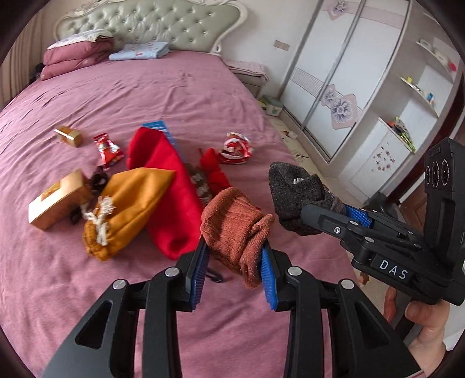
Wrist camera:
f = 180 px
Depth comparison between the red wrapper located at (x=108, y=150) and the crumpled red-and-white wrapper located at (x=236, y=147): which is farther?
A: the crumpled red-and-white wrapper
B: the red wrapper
A
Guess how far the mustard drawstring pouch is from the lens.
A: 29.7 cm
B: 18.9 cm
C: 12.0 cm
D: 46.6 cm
B
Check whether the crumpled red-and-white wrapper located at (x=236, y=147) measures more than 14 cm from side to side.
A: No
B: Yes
A
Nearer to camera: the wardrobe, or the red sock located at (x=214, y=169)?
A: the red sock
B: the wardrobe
A
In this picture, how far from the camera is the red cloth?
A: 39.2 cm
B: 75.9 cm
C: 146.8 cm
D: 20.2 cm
D
